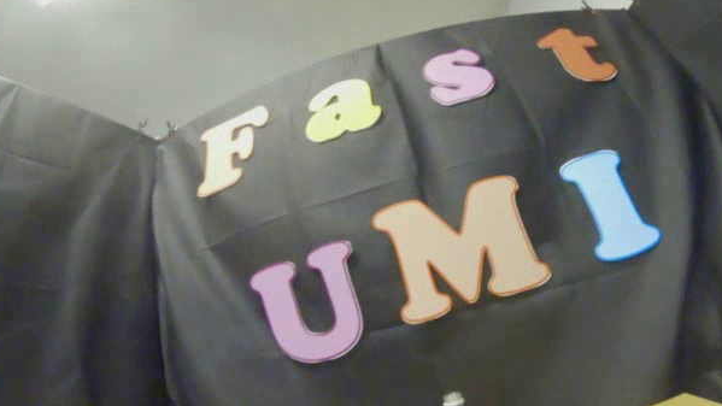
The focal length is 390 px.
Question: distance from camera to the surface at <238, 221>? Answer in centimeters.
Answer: Roughly 112.4 cm.

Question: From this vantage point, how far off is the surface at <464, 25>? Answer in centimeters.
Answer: Close to 114.4 cm.

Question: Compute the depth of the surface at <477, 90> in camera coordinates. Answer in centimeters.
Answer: Somewhere near 102.0 cm.

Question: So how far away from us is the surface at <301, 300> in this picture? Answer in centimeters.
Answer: Looks like 98.9 cm.

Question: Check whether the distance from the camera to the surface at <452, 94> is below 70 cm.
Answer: nope

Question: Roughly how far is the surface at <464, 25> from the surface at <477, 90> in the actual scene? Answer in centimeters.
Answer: Around 34.5 cm.

